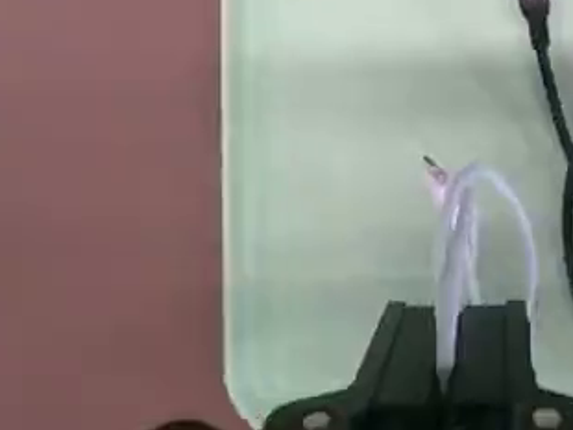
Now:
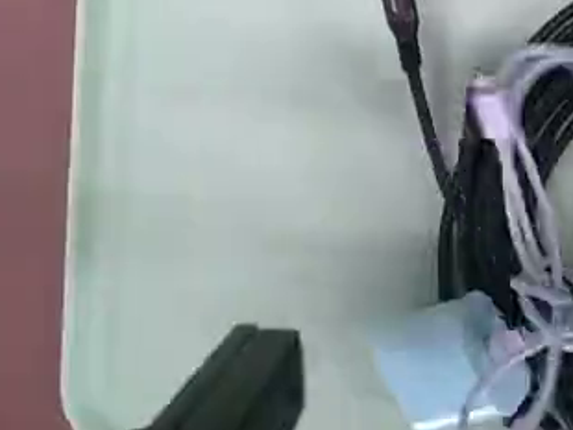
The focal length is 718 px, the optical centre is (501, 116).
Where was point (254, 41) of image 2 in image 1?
[386, 39]
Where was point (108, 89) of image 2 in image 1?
[253, 94]
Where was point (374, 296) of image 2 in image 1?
[510, 264]
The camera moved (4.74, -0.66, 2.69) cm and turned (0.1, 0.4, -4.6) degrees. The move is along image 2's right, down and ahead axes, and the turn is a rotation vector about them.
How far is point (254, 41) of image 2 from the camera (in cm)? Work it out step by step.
Same point in image 1: (386, 39)
Lens distortion: small
Corrected for the turn = (386, 39) rotated by (-0.1, -0.4, 4.6) degrees = (387, 31)
Shift in x = 387 − 254 = 133 px
Pixels from centre = 387 − 501 = -114 px
Depth = (focal length × move right − pixels from centre × move ahead) ÷ shift = (718 × 4.74 − (-114) × 2.69) ÷ 133 = (3403.32 − (-306.66)) ÷ 133 = 3709.98 ÷ 133 = 27.9 cm
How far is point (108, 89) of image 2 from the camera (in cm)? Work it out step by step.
Same point in image 1: (253, 94)
Lens distortion: small
Corrected for the turn = (253, 94) rotated by (-0.1, -0.4, 4.6) degrees = (250, 75)
Shift in x = 250 − 108 = 142 px
Pixels from centre = 250 − 501 = -251 px
Depth = (focal length × move right − pixels from centre × move ahead) ÷ shift = (718 × 4.74 − (-251) × 2.69) ÷ 142 = (3403.32 − (-675.19)) ÷ 142 = 4078.51 ÷ 142 = 28.7 cm
